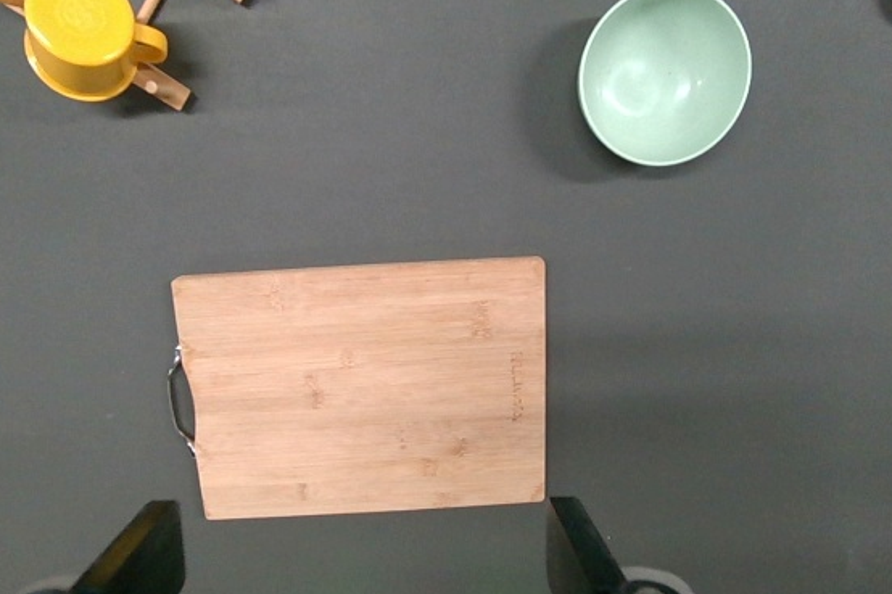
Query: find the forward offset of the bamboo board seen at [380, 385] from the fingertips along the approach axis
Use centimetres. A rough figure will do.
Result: Approx. 41 centimetres.
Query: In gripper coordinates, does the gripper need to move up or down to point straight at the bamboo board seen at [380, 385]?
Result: Down.
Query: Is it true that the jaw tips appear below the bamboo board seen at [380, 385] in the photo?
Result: Yes.
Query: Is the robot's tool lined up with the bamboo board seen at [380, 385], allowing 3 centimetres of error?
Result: No
